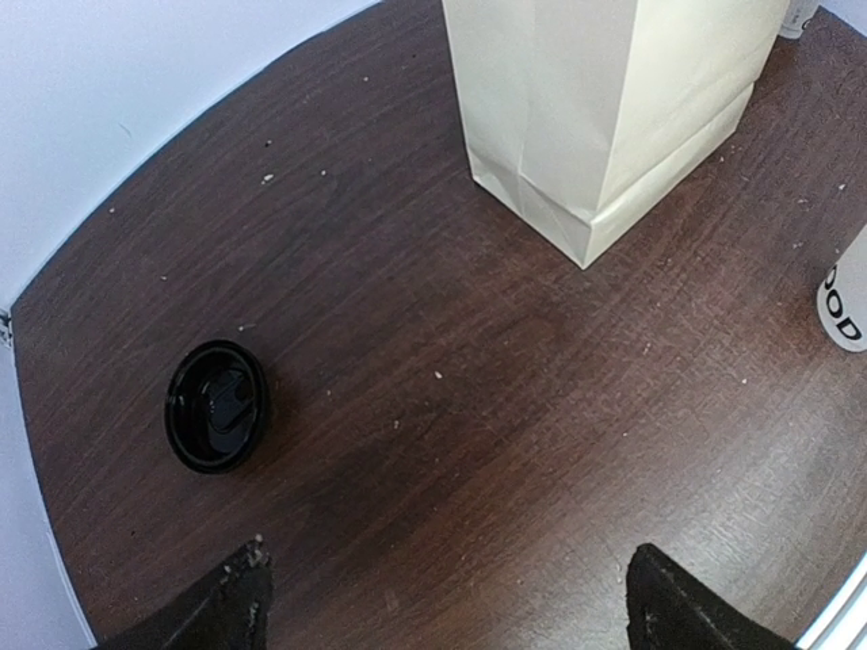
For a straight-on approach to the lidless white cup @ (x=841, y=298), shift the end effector 25.4 cm to the right and 2.1 cm up.
